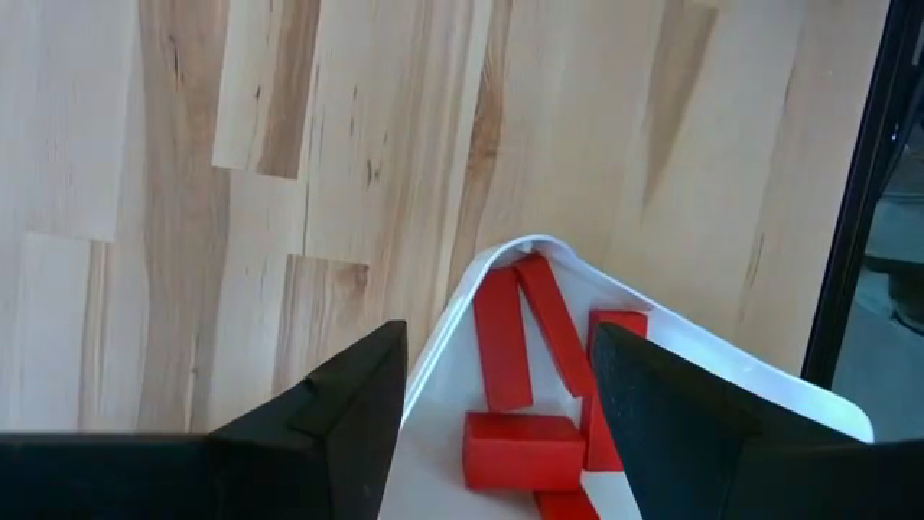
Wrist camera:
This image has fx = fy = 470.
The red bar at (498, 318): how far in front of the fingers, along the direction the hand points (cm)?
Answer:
Around 13.3 cm to go.
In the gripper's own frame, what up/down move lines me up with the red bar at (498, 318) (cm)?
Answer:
The gripper should go 5.9 cm down.
